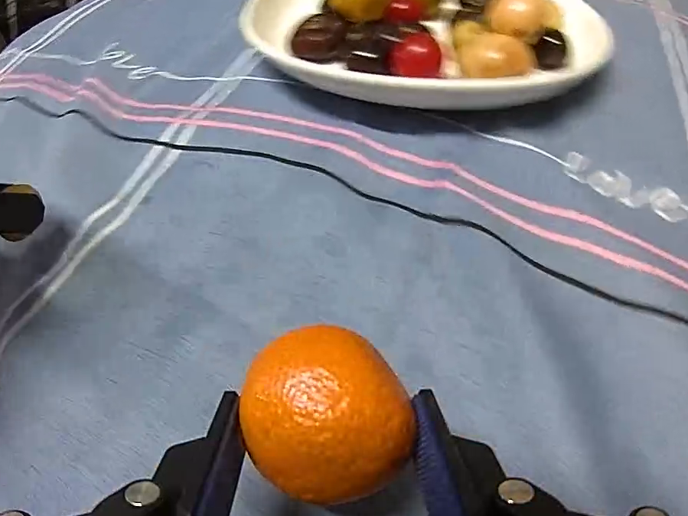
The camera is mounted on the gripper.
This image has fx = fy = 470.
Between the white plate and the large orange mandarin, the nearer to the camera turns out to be the large orange mandarin.
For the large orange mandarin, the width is 39 mm.
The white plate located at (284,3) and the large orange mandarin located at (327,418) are 334 mm apart.
